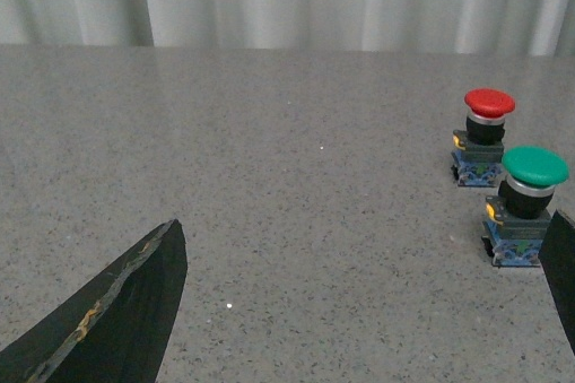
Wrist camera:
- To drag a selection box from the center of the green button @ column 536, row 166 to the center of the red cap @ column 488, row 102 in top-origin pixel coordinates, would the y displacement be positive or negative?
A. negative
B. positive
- A.
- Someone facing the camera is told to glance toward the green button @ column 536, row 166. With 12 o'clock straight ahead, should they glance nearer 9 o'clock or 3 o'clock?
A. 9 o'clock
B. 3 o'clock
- A.
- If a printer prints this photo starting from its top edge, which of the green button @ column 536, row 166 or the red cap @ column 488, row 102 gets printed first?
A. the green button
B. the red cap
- B.
